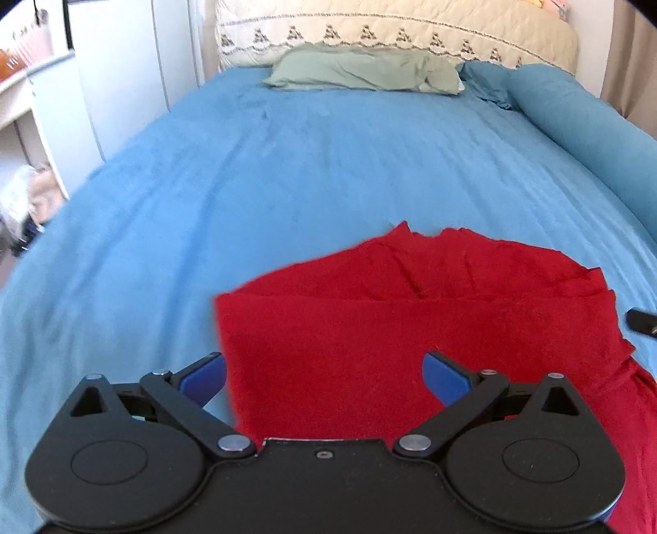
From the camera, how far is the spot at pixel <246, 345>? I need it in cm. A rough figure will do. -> 23 cm
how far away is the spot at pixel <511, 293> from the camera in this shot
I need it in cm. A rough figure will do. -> 27 cm
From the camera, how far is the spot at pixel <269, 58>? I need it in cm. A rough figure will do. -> 103 cm
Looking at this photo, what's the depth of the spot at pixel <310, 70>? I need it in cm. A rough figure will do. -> 79 cm
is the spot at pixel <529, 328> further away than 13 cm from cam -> yes
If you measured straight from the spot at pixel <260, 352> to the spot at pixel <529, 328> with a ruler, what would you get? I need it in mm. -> 237 mm
